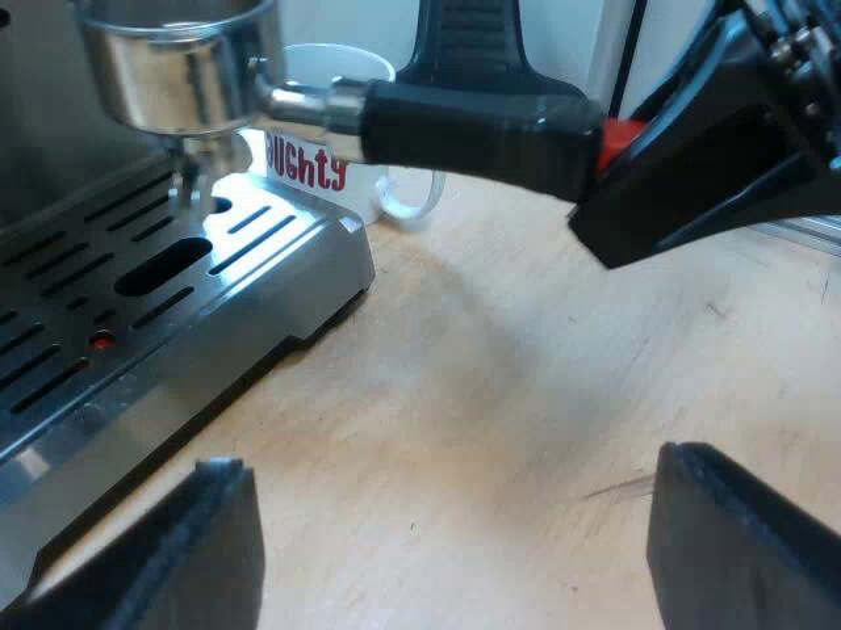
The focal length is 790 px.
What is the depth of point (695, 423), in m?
0.412
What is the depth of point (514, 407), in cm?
40.8
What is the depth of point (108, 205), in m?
0.411
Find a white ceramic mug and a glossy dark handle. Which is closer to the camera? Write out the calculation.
White ceramic mug: at (302, 164), depth ≈ 49.0 cm
Glossy dark handle: at (535, 143), depth ≈ 23.0 cm
Depths: 23.0 < 49.0
Answer: glossy dark handle
